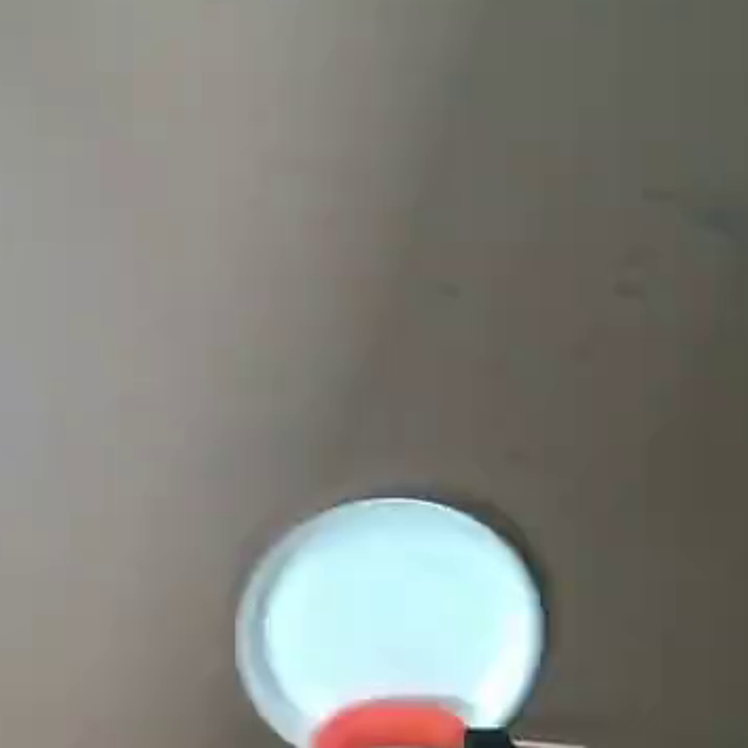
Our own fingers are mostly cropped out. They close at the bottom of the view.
Input: Is the white plate at (x=388, y=598) leftward or rightward of the gripper?
Output: right
Input: Ignoring left-right and up-down, how far ahead of the fingers along the tool axis is the white plate at (x=388, y=598) (mm)?
Output: 353 millimeters
